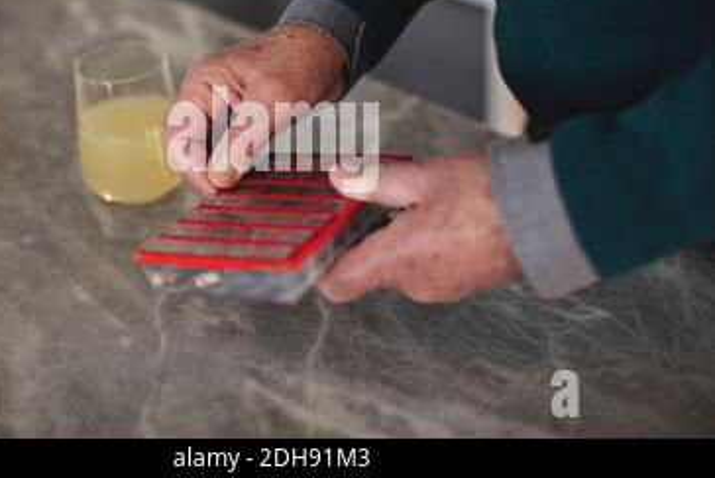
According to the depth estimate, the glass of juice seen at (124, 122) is 46 inches from the camera.
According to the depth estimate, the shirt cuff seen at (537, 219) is 37 inches from the camera.
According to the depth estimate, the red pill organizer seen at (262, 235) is 38 inches from the camera.
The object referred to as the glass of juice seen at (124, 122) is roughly 4 inches long.
